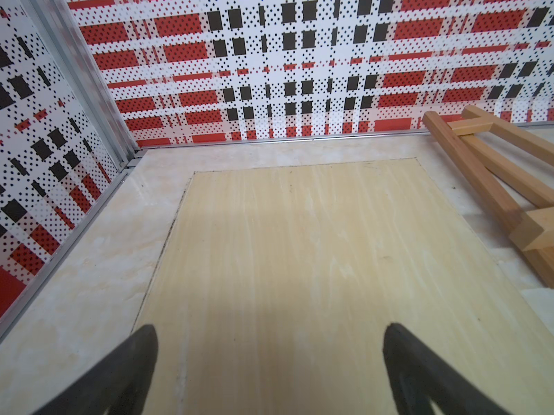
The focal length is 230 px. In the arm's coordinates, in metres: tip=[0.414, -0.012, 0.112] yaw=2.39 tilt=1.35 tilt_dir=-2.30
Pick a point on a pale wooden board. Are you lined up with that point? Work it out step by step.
Pale wooden board: at (311, 252)
Where the gripper would land, going straight down: (282, 402)
Gap right in the picture ≈ 0.033 m
Gap up in the picture ≈ 0.111 m
Picture right, in the arm's axes = (cos(yaw), sin(yaw)) = (cos(2.39), sin(2.39)) = (-0.731, 0.683)
Picture up, in the arm's axes = (-sin(yaw), cos(yaw)) = (-0.683, -0.731)
Move = gap right × picture right + gap up × picture up = 0.033 × (-0.731, 0.683) + 0.111 × (-0.683, -0.731) = (-0.100, -0.059) m
New position = tip + move = (0.414, -0.012) + (-0.100, -0.059) = (0.314, -0.071) m
Distance to move = √((-0.100)² + (-0.059)²) = 0.116 m
Lined up (within 0.02 m)? 0.116 ≥ 0.02, so no
